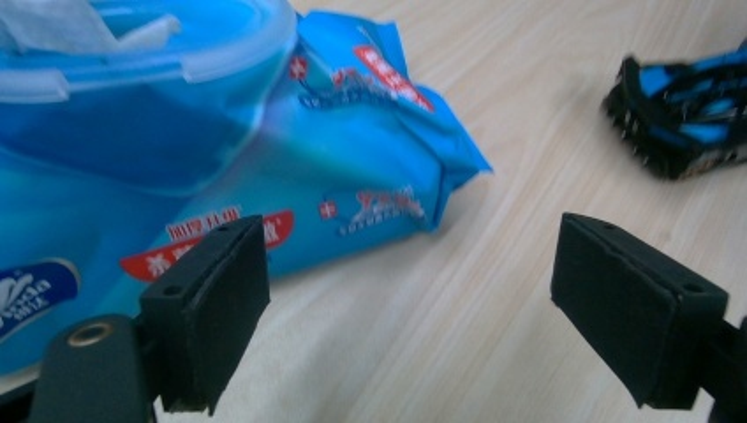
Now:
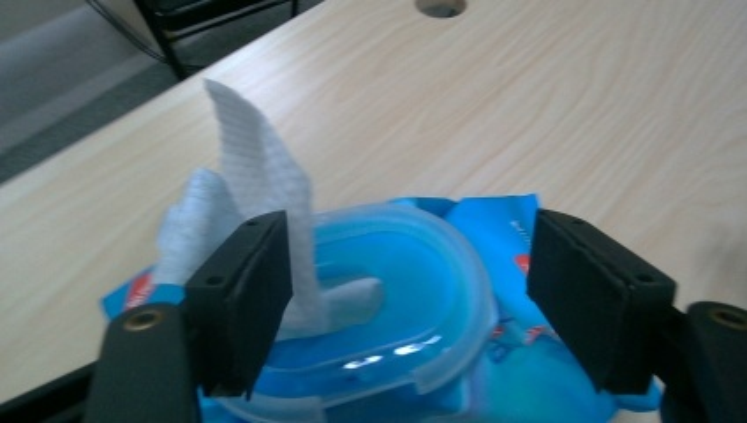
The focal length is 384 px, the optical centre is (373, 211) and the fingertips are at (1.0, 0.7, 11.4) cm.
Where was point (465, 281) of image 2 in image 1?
[268, 15]
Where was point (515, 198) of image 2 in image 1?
[375, 25]
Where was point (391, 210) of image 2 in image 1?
out of view
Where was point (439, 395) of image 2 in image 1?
[223, 108]
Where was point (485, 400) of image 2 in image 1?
[282, 128]
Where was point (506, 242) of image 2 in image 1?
[349, 39]
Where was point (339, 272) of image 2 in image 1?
[137, 20]
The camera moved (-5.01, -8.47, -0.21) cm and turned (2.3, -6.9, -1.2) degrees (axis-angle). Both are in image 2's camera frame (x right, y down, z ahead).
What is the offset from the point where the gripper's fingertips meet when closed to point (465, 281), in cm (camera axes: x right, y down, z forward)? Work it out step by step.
Match in image 1: (268, 15)
Lens distortion: small
With the camera's turn undone = (268, 15) rotated by (-2.3, 6.9, 1.2) degrees = (322, 37)
Parallax in y = 37 - 281 = -244 px
Pixels from centre = 37 - 211 = -174 px
Depth = (focal length * move down - pixels from centre * move ahead) / parallax = (384 * (-8.47) - (-174) * (-0.21)) / (-244) = (-3252.48 - 36.54) / (-244) = -3289.02 / (-244) = 13.5 cm
Right of the camera = (x - centre x) * depth / focal length = (465 - 373) * 13.5 / 384 = 3.2 cm
Down from the camera = (y - centre y) * depth / focal length = (281 - 211) * 13.5 / 384 = 2.5 cm
From the fingertips = (right, down, depth) - fingertips = (3.2, 2.5, 13.5) - (1.0, 0.7, 11.4) = (2.2, 1.8, 2.1) cm
Would the fingertips close on that exact spot? no
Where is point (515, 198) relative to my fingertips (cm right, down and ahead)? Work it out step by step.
Match in image 1: (375, 25)
Lens distortion: small
With the camera's turn undone = (375, 25) rotated by (-2.3, 6.9, 1.2) degrees = (425, 43)
Parallax in y = 43 - 198 = -155 px
Pixels from centre = 43 - 211 = -168 px
Depth = (focal length * move down - pixels from centre * move ahead) / parallax = (384 * (-8.47) - (-168) * (-0.21)) / (-155) = (-3252.48 - 35.28) / (-155) = -3287.76 / (-155) = 21.2 cm
Right of the camera = (x - centre x) * depth / focal length = (515 - 373) * 21.2 / 384 = 7.8 cm
Down from the camera = (y - centre y) * depth / focal length = (198 - 211) * 21.2 / 384 = -0.7 cm
From the fingertips = (right, down, depth) - fingertips = (7.8, -0.7, 21.2) - (1.0, 0.7, 11.4) = (6.8, -1.4, 9.8) cm
Would the fingertips close on that exact spot? no
